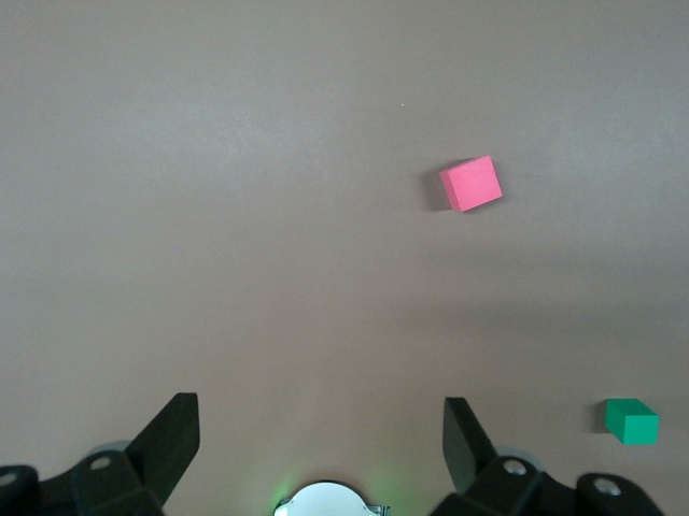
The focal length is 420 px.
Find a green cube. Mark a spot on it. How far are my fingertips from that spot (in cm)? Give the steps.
Where the fingertips would meet: at (321, 420), depth ≈ 16.4 cm
Green cube: at (632, 421), depth ≈ 63.6 cm
Forward = object depth − fingertip depth = 63.6 − 16.4 = 47.2 cm
Right of the fingertips ≈ 44.8 cm
Down from the fingertips ≈ 18.3 cm
Total distance = √(forward² + right² + down²) = √(47.2² + 44.8² + 18.3²) = 67.6 cm
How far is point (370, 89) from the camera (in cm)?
60.3
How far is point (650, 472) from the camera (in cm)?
69.9
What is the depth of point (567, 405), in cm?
68.3
